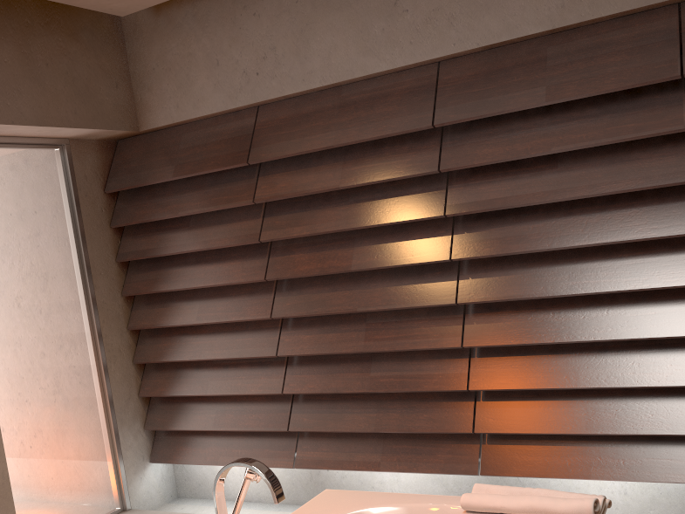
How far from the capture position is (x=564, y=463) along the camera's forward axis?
10.3ft

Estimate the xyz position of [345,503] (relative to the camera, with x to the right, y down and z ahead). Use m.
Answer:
(0.01, 0.76, 2.36)

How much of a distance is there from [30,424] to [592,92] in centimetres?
296

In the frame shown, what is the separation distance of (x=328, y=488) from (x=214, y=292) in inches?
46.1

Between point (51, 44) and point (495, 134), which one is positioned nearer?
point (495, 134)

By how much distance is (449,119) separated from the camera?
127 inches

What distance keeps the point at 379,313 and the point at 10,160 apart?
6.36ft

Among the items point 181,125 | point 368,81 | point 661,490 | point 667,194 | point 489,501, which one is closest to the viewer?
point 489,501

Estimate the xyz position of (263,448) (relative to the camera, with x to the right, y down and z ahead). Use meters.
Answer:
(-0.40, 0.98, 3.96)

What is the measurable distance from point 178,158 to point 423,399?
1766mm

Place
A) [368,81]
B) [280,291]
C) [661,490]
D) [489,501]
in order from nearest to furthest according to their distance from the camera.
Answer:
1. [489,501]
2. [661,490]
3. [368,81]
4. [280,291]

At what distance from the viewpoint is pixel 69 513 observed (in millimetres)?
3887

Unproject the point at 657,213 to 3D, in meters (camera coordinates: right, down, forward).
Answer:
(1.19, -0.16, 2.88)

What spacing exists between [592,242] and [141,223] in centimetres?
246

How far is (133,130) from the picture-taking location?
4157 mm

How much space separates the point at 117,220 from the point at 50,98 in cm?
78

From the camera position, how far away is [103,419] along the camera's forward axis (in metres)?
4.13

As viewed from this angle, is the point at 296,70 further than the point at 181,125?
No

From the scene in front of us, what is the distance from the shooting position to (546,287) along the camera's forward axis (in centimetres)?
310

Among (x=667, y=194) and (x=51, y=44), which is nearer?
(x=667, y=194)

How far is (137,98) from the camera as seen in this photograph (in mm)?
4179

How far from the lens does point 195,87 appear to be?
13.0 feet

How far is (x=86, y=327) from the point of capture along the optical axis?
13.5 feet
